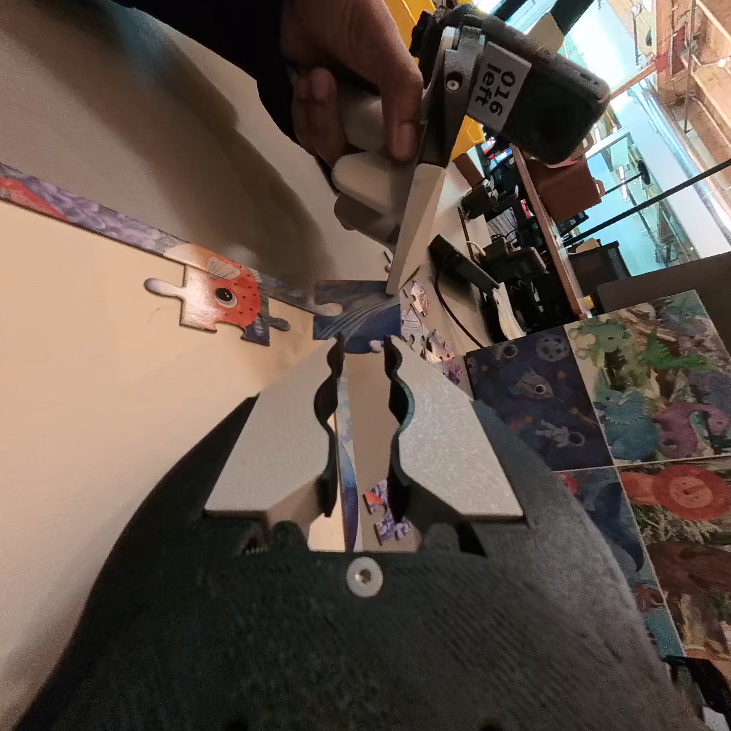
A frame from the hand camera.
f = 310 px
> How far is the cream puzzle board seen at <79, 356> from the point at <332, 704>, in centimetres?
13.7 centimetres
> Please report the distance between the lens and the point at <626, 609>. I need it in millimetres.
50 millimetres
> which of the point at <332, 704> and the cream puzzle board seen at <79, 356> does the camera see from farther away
The cream puzzle board seen at <79, 356>
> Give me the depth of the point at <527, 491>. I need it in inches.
2.7 inches
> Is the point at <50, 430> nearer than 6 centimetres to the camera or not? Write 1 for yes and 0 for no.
0
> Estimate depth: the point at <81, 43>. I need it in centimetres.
15.3 centimetres
